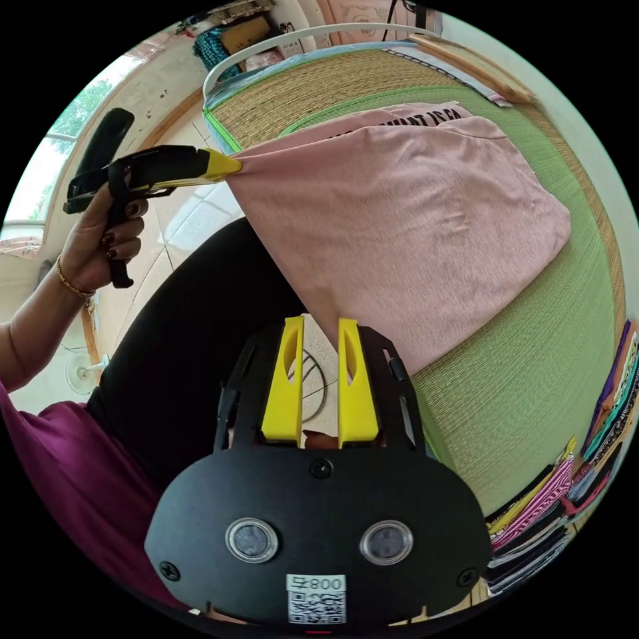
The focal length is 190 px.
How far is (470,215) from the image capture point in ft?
0.675

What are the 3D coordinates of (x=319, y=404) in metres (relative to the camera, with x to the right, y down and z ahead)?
(-0.019, 0.436, 0.980)

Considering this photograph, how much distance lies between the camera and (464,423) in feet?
0.743

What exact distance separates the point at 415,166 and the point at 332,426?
1.117 m

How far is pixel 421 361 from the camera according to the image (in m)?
0.223

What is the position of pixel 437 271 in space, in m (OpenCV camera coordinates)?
(0.146, -0.069, 0.208)

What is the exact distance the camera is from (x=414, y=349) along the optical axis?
22.2cm

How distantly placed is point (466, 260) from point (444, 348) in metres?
0.130

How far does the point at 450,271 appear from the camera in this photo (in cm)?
21.1

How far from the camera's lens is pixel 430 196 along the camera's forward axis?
21.1cm

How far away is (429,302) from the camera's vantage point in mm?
204

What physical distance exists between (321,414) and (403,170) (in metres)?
1.073

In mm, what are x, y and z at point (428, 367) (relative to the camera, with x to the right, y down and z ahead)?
(148, 59, 234)

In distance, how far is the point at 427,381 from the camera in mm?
232

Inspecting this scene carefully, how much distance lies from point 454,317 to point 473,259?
99 millimetres

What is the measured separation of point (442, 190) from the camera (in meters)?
0.206
